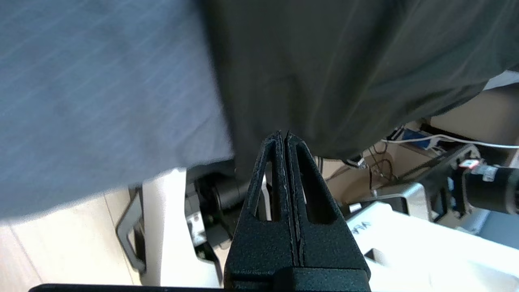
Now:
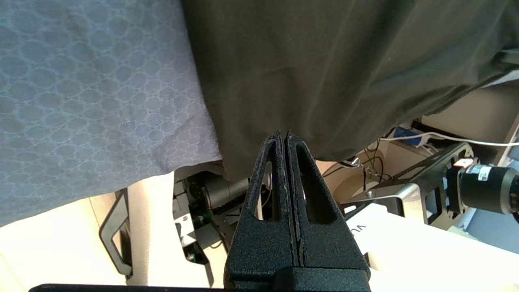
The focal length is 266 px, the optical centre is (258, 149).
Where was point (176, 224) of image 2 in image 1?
[188, 223]
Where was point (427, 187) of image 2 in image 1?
[432, 187]
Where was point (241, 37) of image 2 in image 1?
[252, 49]
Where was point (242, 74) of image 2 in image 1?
[253, 80]
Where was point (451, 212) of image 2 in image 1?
[457, 213]
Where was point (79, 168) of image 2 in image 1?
[115, 160]
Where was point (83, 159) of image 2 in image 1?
[119, 153]
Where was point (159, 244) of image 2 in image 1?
[172, 242]
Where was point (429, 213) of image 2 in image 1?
[434, 213]
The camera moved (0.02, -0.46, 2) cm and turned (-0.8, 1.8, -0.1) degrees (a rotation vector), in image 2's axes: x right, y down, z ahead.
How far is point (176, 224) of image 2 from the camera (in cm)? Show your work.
In image 1: (188, 223)
Lens distortion: small
With the camera's turn undone = (188, 223) rotated by (0.8, -1.8, 0.1) degrees = (179, 220)
Shift in y = 220 − 224 = -4 px, too small to triangulate
Depth ≈ 60.1 cm
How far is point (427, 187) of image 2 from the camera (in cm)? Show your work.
In image 1: (432, 187)
Lens distortion: small
With the camera's turn undone = (432, 187) rotated by (0.8, -1.8, 0.1) degrees = (420, 183)
Shift in x = 420 − 427 = -7 px, too small to triangulate
Depth ≈ 46.0 cm
